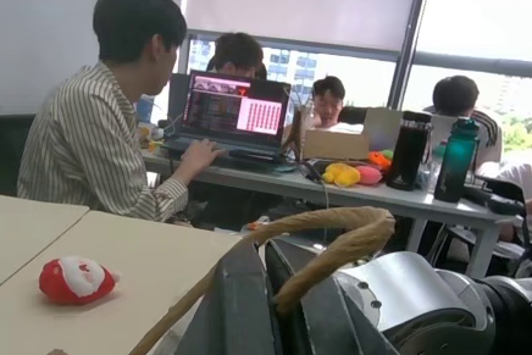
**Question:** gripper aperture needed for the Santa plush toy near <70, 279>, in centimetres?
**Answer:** approximately 4.9cm

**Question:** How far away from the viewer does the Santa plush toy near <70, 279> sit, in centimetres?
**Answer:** approximately 49.7cm

